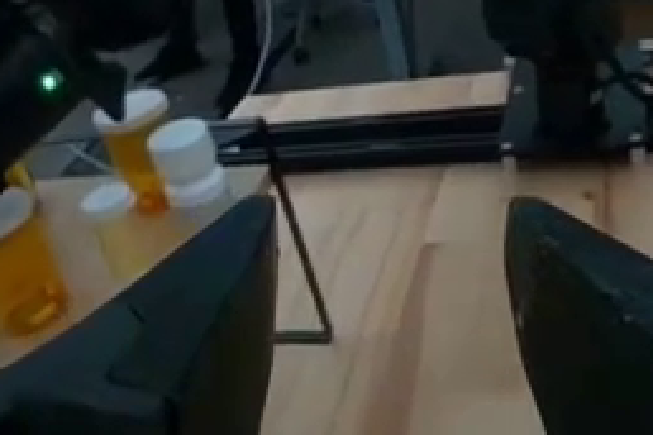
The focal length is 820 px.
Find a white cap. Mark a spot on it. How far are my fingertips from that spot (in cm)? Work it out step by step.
Where the fingertips would meet: at (408, 242), depth ≈ 11.0 cm
White cap: at (183, 142), depth ≈ 44.1 cm
Forward = object depth − fingertip depth = 44.1 − 11.0 = 33.1 cm
Right of the fingertips ≈ -9.0 cm
Down from the fingertips ≈ 0.5 cm
Straight-line distance = √(forward² + right² + down²) = √(33.1² + (-9.0)² + 0.5²) = 34.3 cm
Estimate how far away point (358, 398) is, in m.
0.533
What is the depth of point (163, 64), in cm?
344.3
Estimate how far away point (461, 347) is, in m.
0.552
